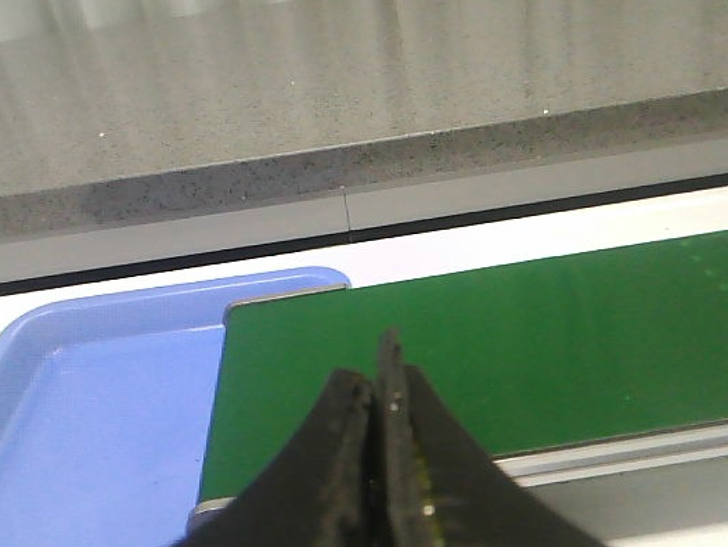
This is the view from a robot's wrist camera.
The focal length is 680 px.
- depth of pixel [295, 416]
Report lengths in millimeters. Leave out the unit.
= 351
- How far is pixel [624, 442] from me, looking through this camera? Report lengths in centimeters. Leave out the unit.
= 30.8
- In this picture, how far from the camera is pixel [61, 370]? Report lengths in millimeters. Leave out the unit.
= 515
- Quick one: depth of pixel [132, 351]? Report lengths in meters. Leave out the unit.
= 0.522
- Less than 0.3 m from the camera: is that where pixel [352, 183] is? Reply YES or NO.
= NO
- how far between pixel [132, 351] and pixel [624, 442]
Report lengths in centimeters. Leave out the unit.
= 36.4
